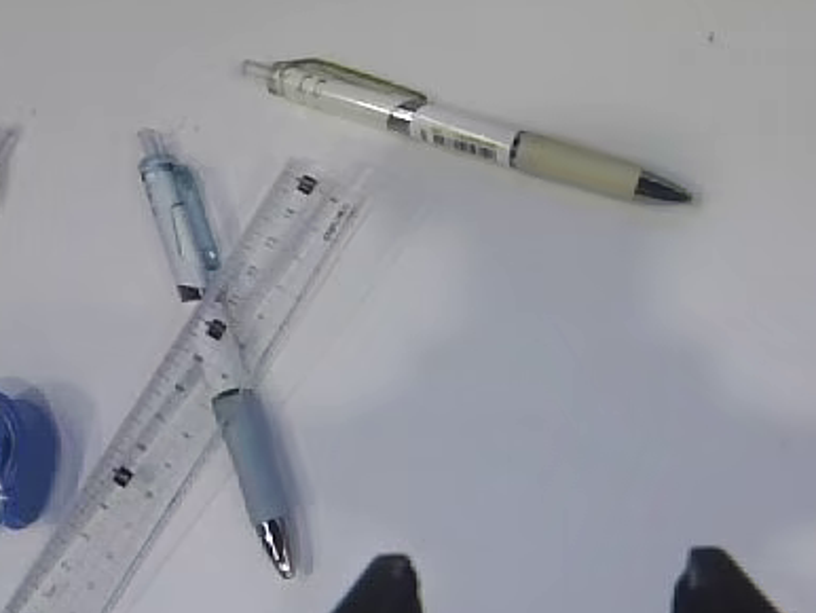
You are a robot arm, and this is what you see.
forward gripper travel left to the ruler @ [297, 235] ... 21 centimeters
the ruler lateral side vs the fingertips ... left
